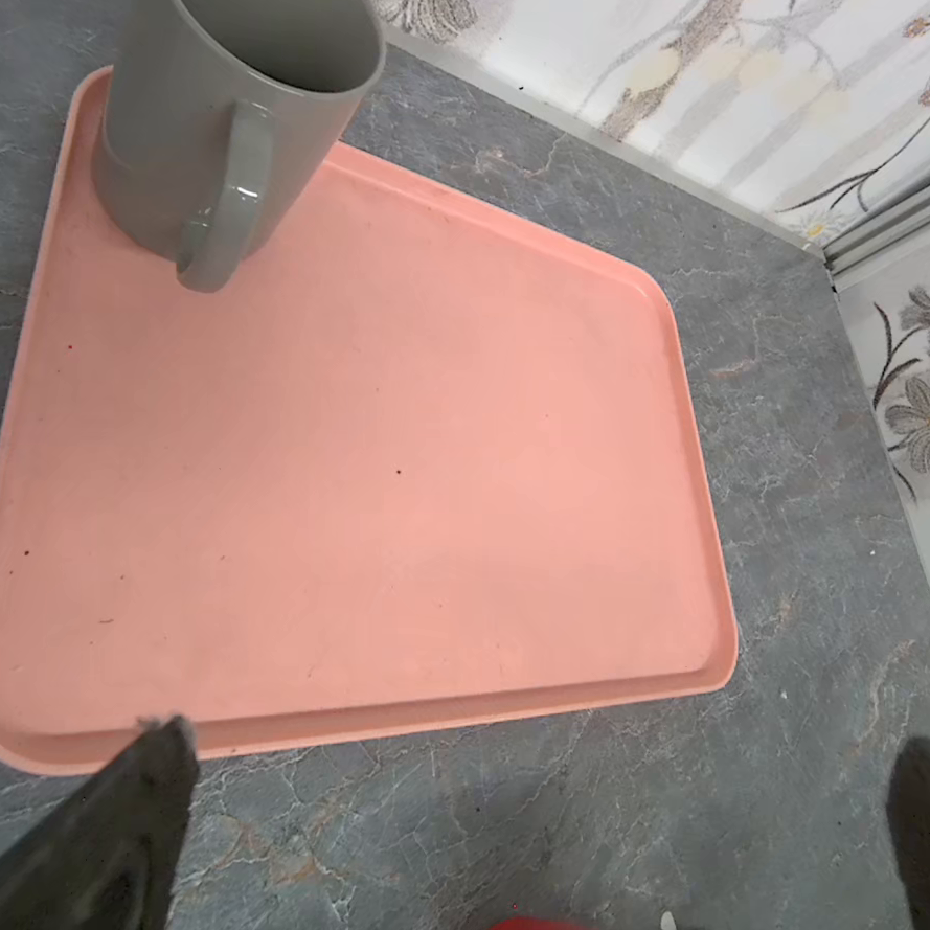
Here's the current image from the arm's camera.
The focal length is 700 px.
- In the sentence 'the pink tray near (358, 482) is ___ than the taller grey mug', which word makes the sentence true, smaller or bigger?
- bigger
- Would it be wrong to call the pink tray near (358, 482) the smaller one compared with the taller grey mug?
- yes
